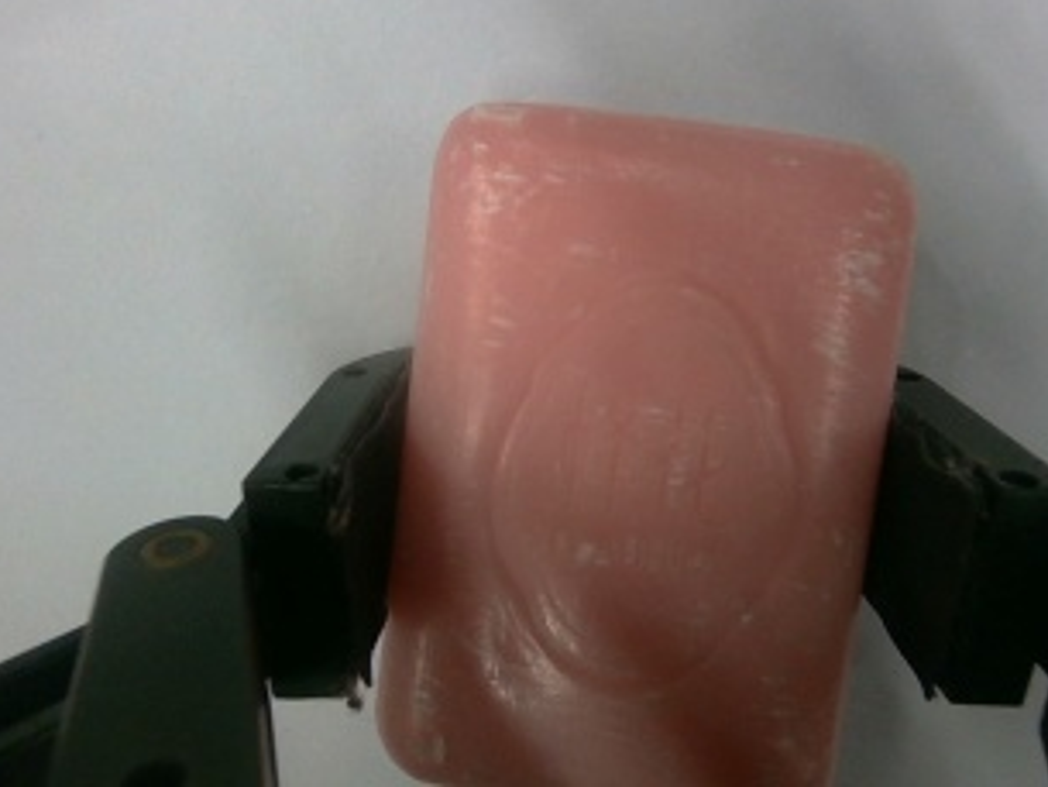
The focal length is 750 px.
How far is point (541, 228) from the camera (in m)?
0.07
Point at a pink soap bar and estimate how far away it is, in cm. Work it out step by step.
Position in the image: (671, 259)
Edges: (405, 434), (873, 488)
Apparent size = sqrt((873 - 405)**2 + (488 - 434)**2) = 471 px
Physical size ~ 4.5 cm
Distance = focal length * physical size / apparent size = 750 * 4.5 / 471 = 7.2 cm
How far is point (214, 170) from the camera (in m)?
0.11
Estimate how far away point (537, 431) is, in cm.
6.9
